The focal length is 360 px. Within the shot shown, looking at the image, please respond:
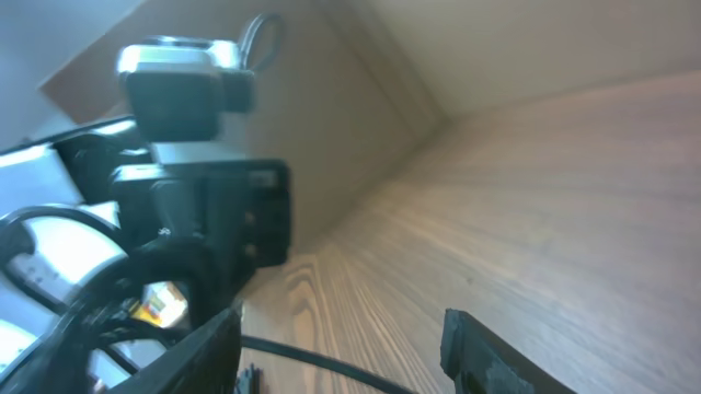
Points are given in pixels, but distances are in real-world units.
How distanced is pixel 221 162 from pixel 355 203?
78.4cm

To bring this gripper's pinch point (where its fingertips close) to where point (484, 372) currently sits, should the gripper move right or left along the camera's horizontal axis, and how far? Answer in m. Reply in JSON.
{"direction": "right", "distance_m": 0.028}

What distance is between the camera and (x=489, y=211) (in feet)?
1.69

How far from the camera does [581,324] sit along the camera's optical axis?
0.29m

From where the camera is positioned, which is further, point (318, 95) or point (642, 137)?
point (318, 95)

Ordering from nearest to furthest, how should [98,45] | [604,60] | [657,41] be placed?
[657,41] < [604,60] < [98,45]

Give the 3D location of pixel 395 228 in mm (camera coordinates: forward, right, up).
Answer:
(682, 94, -62)

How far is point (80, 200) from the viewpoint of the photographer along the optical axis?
0.29 metres

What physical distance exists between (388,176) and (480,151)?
1.030 feet

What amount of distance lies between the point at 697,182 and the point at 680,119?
121mm

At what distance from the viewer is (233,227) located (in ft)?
0.57

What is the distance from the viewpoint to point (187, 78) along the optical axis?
6.61 inches

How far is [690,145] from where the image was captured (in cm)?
36.6

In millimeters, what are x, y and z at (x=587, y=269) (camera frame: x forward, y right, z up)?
(330, 226, -69)

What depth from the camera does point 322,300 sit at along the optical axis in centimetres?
65.0

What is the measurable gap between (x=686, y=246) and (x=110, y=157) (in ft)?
1.52

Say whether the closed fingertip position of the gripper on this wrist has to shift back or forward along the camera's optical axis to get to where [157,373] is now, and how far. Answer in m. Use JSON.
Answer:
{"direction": "back", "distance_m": 0.035}

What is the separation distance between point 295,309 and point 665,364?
22.42 inches

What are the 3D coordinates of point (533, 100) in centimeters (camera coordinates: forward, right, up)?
(72.2, 38.3, 19.7)

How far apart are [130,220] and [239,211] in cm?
7.1

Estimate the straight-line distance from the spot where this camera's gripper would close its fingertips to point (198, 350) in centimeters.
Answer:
3.9

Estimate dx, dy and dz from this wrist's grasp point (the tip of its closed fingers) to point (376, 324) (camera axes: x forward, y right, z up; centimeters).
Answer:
(38.8, 4.0, -14.0)

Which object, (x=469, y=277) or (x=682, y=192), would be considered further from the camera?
(x=469, y=277)

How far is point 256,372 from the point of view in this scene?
584 millimetres

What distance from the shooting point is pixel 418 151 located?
3.181 ft

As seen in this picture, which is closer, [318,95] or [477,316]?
[477,316]

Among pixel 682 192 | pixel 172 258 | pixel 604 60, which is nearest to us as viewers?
pixel 172 258
